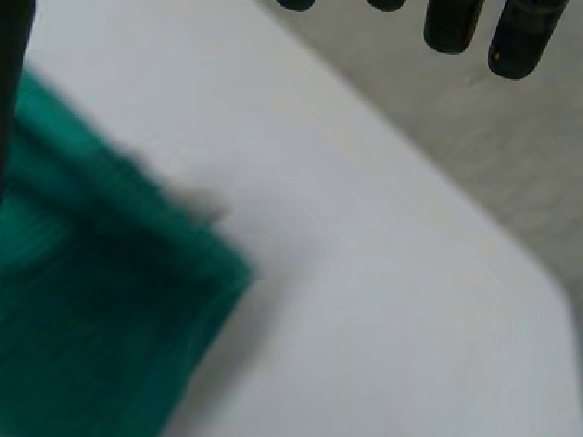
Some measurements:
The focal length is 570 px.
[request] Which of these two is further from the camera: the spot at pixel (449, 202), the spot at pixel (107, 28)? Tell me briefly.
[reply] The spot at pixel (449, 202), I'd say.
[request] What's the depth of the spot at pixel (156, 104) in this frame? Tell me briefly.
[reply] Roughly 391 millimetres.
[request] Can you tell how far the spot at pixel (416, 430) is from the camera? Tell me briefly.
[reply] Close to 356 millimetres.
